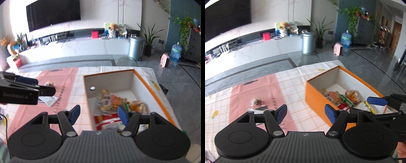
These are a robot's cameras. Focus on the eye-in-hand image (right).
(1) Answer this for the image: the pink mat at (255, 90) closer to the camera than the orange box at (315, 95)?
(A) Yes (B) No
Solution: B
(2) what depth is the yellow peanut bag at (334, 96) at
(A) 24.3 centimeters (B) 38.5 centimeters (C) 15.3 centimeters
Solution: B
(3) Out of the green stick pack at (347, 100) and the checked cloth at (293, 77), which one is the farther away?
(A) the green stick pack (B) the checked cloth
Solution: B
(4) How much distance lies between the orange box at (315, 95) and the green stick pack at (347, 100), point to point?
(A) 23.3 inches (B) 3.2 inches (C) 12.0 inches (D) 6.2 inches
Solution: D
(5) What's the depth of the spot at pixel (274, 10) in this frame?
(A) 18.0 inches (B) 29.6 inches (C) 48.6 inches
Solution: C
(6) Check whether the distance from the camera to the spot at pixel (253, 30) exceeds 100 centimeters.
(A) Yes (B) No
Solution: A
